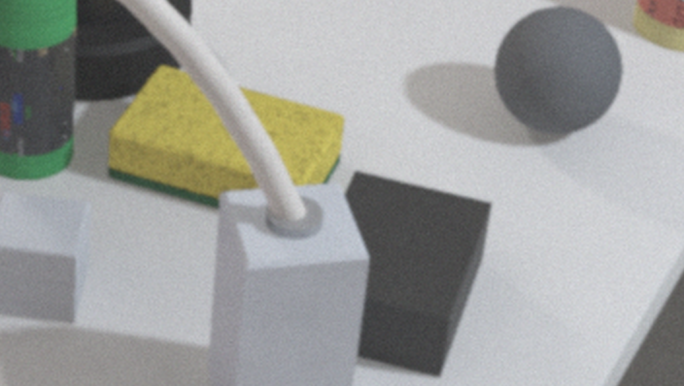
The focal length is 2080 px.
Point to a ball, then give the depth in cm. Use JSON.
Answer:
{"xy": [558, 70], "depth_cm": 105.4}

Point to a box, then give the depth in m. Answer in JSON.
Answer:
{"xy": [414, 268], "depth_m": 0.941}

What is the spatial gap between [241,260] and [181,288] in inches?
5.71

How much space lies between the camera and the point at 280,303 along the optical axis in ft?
2.760

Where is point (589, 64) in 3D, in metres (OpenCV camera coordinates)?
(0.126, -0.065, 1.057)

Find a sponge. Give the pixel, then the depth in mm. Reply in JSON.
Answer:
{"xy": [201, 150], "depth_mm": 1009}

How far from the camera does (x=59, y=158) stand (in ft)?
3.369

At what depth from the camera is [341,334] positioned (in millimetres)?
860

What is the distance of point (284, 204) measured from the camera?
83.9 cm

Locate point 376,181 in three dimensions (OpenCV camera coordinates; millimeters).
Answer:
(16, -6, 991)

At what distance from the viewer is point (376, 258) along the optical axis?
0.944 m

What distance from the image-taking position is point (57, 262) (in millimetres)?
922

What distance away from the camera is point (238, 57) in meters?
1.130

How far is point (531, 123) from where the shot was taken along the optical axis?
1.077 m
